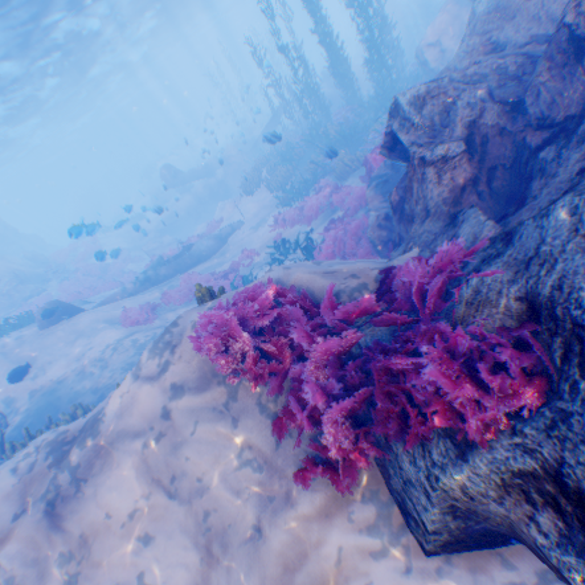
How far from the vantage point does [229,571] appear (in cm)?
433

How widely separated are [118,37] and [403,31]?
22077 mm

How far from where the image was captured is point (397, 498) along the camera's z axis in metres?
4.24

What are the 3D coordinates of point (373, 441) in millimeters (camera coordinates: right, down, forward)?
(849, 1596, 4511)

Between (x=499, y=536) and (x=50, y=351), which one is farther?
(x=50, y=351)

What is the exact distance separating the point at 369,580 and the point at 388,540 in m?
0.40

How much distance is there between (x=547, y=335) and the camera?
353 cm

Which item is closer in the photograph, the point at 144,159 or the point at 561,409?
the point at 561,409

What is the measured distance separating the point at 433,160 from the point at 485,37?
13.2ft

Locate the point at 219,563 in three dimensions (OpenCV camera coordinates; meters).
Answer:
(-0.81, 2.95, 4.39)

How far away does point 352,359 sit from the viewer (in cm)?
483

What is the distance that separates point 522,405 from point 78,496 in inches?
200

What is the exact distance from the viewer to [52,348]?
15057 mm

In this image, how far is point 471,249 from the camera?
4.70 m

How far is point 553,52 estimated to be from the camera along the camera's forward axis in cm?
625

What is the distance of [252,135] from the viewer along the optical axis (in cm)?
3889

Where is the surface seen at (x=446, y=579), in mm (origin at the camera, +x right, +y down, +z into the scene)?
(1407, 2650, 3889)

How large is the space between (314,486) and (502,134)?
5685mm

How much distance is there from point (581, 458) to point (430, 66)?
1930cm

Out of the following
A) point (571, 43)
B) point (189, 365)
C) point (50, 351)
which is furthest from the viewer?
point (50, 351)

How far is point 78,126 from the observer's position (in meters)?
63.4

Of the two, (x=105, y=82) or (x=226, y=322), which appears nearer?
(x=226, y=322)

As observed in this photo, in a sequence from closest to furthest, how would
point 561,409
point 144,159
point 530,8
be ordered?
point 561,409 < point 530,8 < point 144,159
